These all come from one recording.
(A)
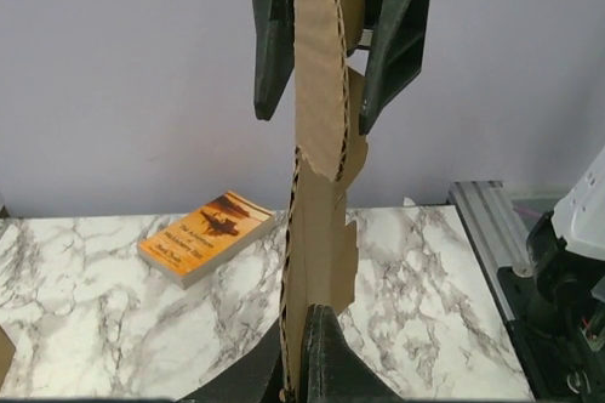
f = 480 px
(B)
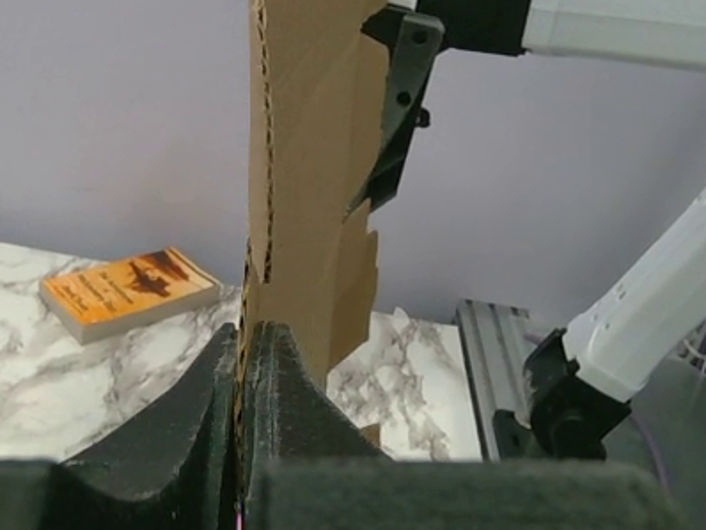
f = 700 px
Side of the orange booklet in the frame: left.
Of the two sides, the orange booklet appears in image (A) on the left.
